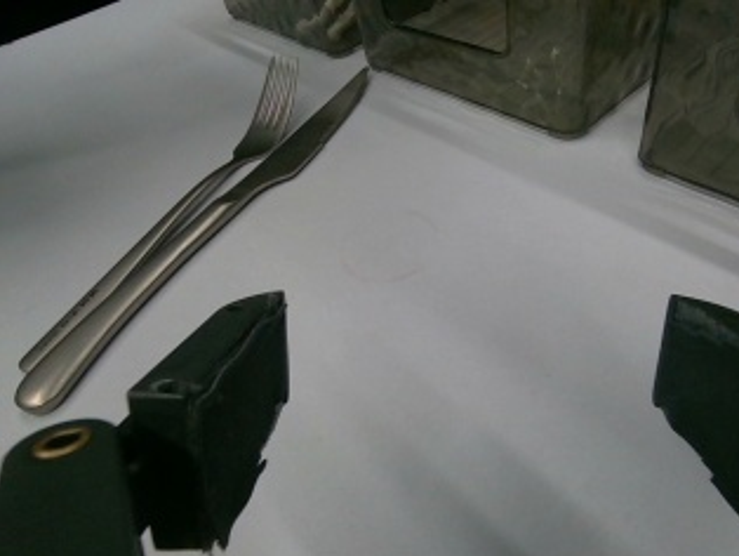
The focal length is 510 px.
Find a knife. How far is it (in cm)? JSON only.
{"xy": [55, 373], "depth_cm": 18.3}
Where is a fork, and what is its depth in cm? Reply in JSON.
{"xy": [267, 128], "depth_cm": 26.9}
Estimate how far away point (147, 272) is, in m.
0.210
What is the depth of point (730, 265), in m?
0.168
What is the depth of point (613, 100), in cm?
23.0
